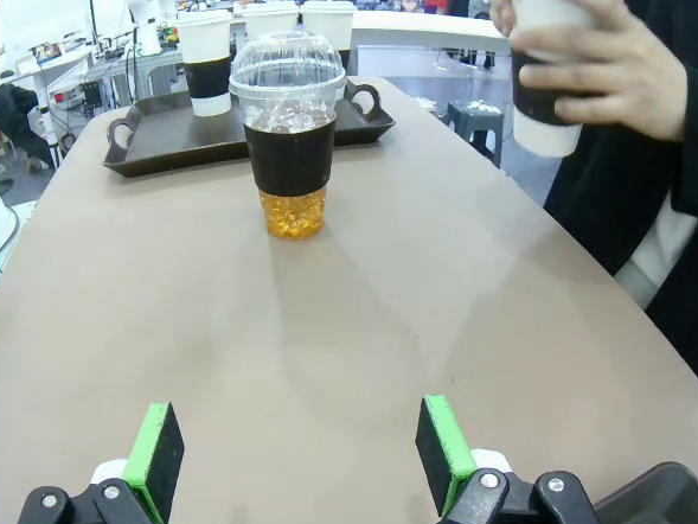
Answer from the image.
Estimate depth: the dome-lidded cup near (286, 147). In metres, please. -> 0.321 metres.
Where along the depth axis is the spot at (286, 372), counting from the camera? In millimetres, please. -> About 275 millimetres from the camera.
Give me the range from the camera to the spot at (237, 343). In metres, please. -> Roughly 0.293 metres from the viewpoint.
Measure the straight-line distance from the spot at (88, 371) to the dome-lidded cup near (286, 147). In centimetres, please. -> Straight line: 22.5 centimetres.
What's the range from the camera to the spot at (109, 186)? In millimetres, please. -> It's 478 millimetres away.
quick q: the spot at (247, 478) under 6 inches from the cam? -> no
